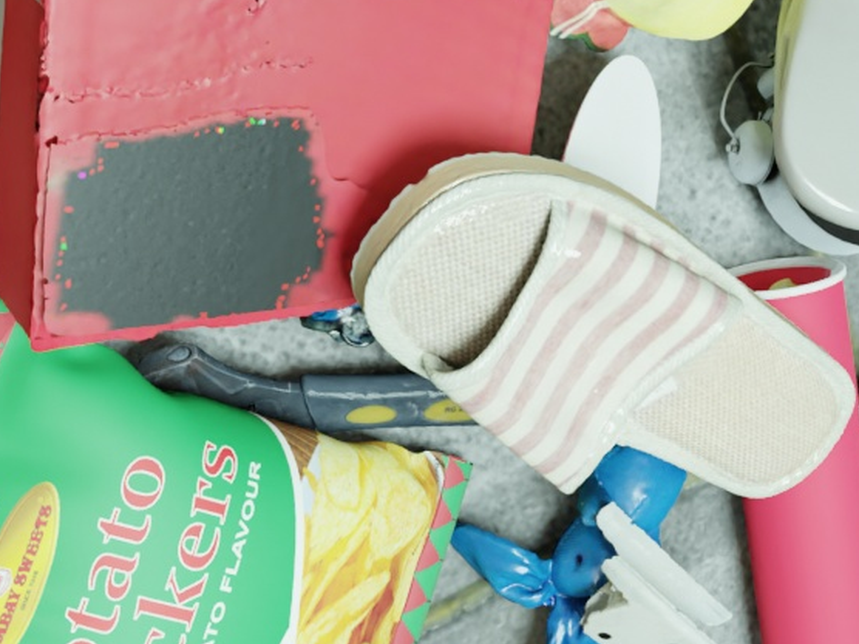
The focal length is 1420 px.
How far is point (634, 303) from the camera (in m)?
0.56
